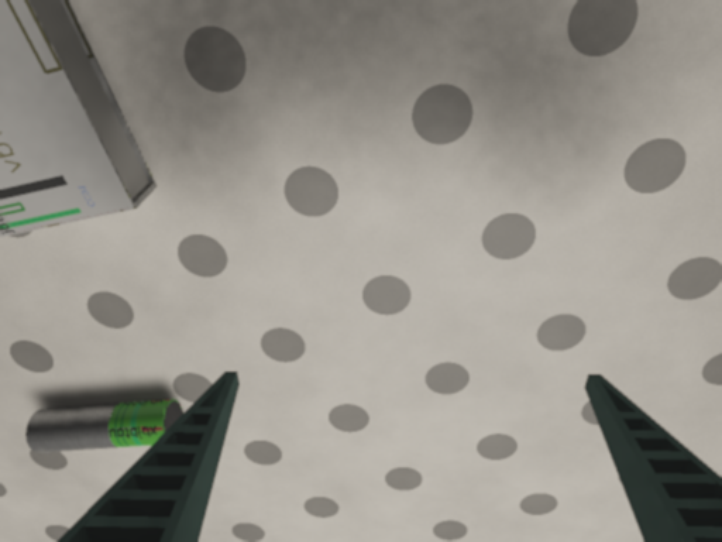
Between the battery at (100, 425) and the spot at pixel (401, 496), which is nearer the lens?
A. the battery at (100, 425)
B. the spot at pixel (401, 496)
A.
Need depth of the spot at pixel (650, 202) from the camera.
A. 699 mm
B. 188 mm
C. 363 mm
B.
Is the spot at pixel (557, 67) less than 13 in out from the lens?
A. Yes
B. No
A.
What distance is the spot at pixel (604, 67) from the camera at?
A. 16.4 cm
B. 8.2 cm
A.
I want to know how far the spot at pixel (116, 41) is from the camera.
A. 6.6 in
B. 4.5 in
A.
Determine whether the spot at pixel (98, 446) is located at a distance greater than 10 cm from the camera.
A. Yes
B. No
A.
